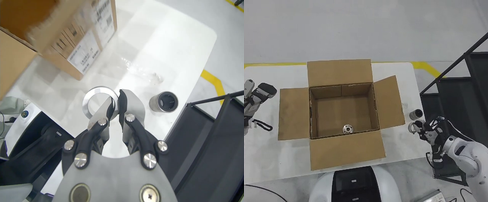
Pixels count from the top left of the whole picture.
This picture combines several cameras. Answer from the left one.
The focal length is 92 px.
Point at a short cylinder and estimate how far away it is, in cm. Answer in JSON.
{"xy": [163, 102], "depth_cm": 24.9}
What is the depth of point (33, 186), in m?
0.561
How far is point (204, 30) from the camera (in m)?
0.287
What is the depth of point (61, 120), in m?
0.299
